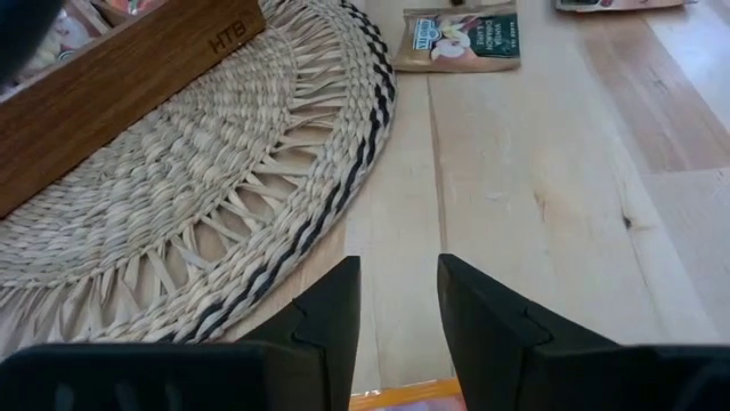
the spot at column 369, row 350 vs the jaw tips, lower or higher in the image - Lower.
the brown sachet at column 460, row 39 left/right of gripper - Right.
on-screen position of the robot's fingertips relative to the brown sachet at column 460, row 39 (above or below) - Below.
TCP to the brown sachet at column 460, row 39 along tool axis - 16.9 cm.
